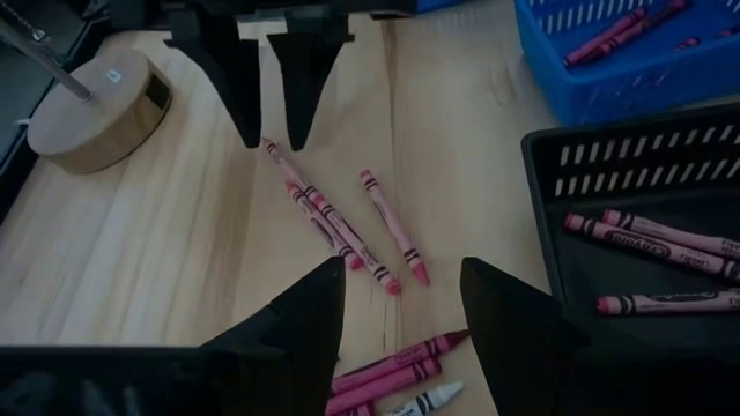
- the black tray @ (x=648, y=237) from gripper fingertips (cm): 15.3
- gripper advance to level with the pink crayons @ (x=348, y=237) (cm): 12.3
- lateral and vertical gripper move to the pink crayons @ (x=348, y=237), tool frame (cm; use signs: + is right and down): [-2.6, 4.2]
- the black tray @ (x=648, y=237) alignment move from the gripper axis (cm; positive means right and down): [13.0, 2.2]
